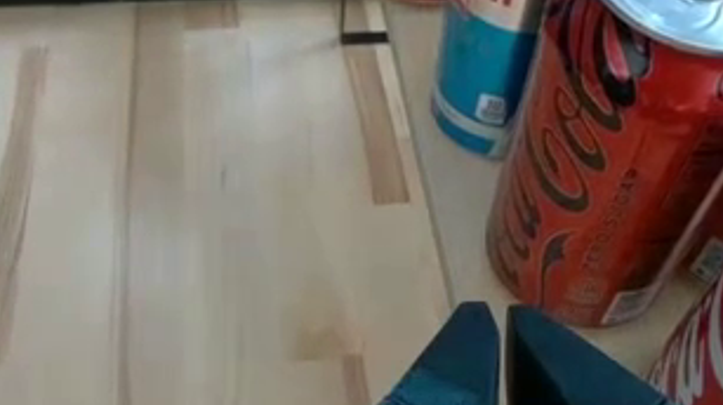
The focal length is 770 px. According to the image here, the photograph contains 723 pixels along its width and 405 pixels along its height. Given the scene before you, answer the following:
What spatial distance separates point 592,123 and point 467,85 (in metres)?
0.100

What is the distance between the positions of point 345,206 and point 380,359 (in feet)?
0.336

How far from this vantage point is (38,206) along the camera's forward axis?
458 mm

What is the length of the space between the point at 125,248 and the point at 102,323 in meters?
0.047

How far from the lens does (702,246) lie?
24.0 cm

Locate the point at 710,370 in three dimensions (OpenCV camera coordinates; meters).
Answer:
(0.086, 0.042, 0.180)

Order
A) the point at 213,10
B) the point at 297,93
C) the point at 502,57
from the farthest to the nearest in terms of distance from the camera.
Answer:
the point at 213,10, the point at 297,93, the point at 502,57

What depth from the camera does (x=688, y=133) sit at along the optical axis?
172 millimetres

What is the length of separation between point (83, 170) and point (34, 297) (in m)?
0.088

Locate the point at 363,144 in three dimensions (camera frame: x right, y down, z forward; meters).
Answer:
(0.003, -0.037, 0.494)

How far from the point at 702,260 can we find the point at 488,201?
79 millimetres

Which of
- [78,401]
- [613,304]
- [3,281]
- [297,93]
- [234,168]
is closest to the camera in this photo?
[613,304]

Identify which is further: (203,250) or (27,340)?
(203,250)

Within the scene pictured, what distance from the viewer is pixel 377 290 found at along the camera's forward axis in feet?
1.410

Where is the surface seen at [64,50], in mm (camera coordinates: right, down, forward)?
(-196, -102, 536)

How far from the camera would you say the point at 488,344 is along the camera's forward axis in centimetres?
8.8

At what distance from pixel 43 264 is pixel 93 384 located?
0.263 ft

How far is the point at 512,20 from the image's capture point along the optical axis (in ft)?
0.803

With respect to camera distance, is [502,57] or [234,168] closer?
[502,57]

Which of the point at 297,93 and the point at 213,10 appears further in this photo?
the point at 213,10

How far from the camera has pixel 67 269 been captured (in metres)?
0.433

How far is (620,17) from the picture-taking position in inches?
6.58

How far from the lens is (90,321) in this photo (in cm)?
41.4
